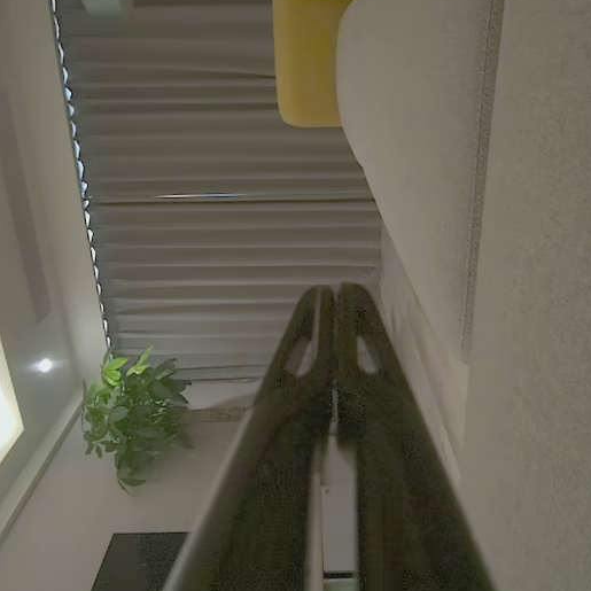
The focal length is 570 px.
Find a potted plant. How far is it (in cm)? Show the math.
Pixel: (132, 414)
Endpoints: (87, 448), (176, 379)
Apparent size = √((176 - 87)² + (448 - 379)²) = 113 px
Actual size ≈ 72.6 cm
Distance = focal length × actual size / apparent size = 570 × 72.6 / 113 = 366.2 cm
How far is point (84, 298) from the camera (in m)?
4.07
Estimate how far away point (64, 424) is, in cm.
395.1
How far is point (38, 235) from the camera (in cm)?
382.2
